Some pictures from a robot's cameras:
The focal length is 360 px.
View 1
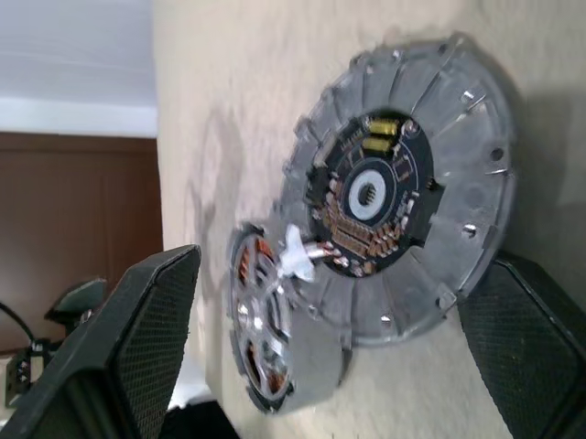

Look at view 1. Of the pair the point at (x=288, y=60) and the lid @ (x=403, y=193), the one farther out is the point at (x=288, y=60).
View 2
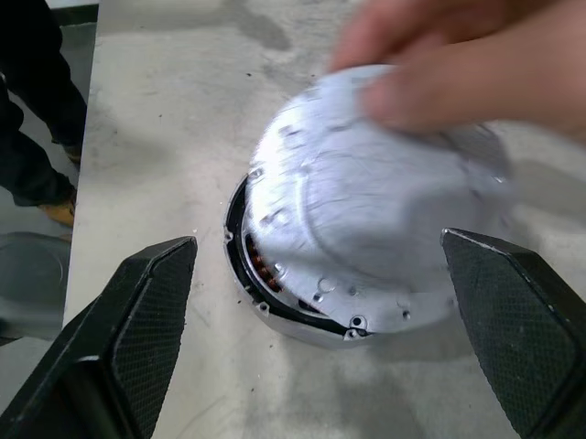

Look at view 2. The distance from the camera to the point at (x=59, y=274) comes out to 11.8 in.
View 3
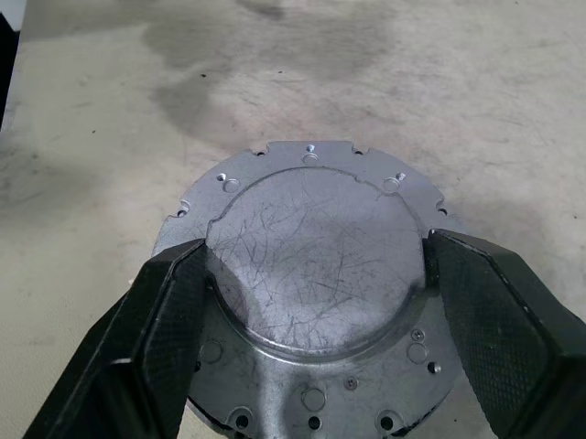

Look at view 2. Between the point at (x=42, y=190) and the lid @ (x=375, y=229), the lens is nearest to the lid @ (x=375, y=229).
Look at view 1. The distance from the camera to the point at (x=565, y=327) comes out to 2.4 in.
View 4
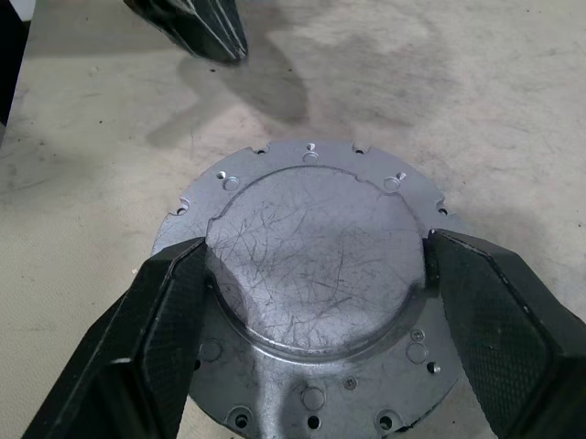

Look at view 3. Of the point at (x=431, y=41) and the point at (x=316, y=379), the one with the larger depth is the point at (x=431, y=41).
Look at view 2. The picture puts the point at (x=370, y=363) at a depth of 6.0 in.
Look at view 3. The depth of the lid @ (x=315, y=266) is 3.8 in.
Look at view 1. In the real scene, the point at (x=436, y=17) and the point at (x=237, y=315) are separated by 5.8 in, point to point.
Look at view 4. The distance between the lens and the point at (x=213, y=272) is 3.8 in.
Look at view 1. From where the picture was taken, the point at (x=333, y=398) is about 6.6 in away.
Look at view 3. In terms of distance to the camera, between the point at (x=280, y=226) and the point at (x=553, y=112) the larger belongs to the point at (x=553, y=112).
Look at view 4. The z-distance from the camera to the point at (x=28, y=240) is 5.7 in.
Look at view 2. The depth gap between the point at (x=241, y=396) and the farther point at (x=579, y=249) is 0.9 in.
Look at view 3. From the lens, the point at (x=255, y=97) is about 7.3 in away.
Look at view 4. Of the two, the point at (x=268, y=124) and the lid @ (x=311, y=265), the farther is the point at (x=268, y=124).
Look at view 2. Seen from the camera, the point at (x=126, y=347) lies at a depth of 2.4 in.
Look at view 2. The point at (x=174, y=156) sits 8.3 in from the camera.
